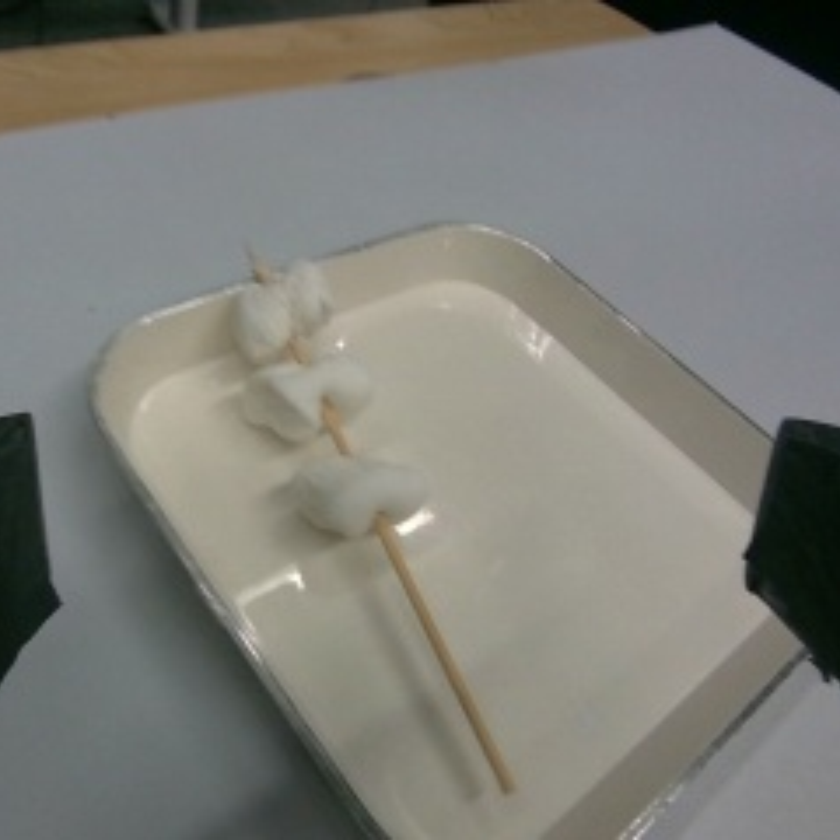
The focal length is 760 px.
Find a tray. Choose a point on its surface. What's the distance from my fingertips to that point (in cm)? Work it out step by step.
Where the fingertips would meet: pixel (390, 471), depth: about 11.4 cm
Tray: pixel (586, 453), depth: about 21.2 cm
Forward = object depth - fingertip depth = 21.2 - 11.4 = 9.8 cm
Right of the fingertips: about 6.3 cm
Down from the fingertips: about 0.2 cm
Total distance = sqrt(forward^2 + right^2 + down^2) = sqrt(9.8^2 + 6.3^2 + 0.2^2) = 11.7 cm
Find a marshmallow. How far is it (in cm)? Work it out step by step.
Pixel: (348, 491)
Opposite edges: (291, 491), (420, 504)
Apparent size = sqrt((420 - 291)^2 + (504 - 491)^2) = 130 px
Real size: about 3.0 cm
Depth = focal length * real size / apparent size = 760 * 3.0 / 130 = 17.5 cm
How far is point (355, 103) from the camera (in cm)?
32.4
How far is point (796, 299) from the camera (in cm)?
28.6
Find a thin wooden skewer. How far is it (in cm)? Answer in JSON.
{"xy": [383, 530], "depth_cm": 17.4}
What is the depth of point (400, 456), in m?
0.20
